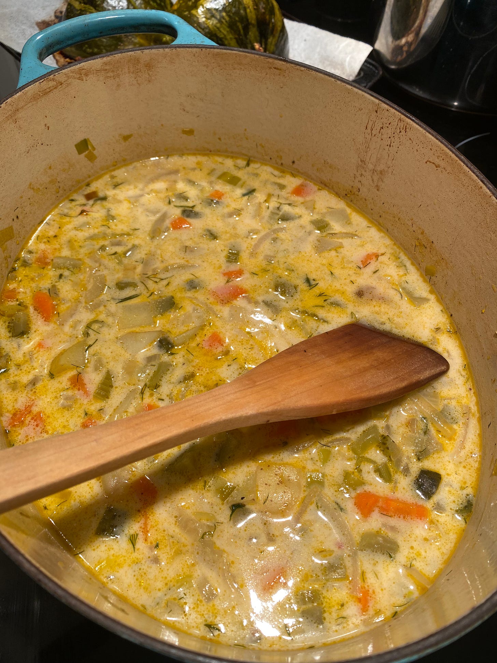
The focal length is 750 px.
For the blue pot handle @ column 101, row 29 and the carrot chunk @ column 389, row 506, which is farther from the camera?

Checking the blue pot handle @ column 101, row 29 against the carrot chunk @ column 389, row 506, the farther from the camera turns out to be the blue pot handle.

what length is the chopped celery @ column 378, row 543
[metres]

The estimate for the length of the chopped celery @ column 378, row 543 is 0.02 meters.

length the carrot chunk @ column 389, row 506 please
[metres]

Measured end to end, the carrot chunk @ column 389, row 506 is approximately 0.04 meters.

